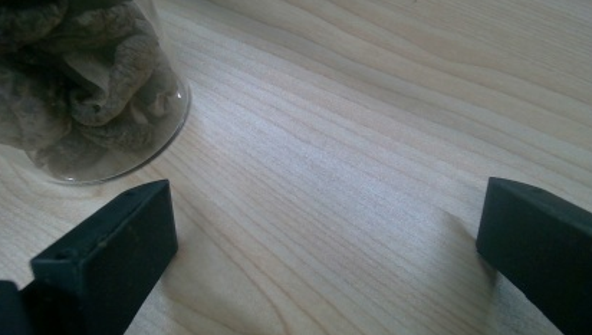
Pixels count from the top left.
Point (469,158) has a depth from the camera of 12.0 cm.
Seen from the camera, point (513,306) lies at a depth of 9.6 cm.
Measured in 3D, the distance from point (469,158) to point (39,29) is 14.2 cm.
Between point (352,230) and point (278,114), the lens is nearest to point (352,230).
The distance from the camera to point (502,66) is 14.4 cm.
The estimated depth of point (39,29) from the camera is 7.9 cm.
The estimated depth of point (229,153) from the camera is 12.2 cm.
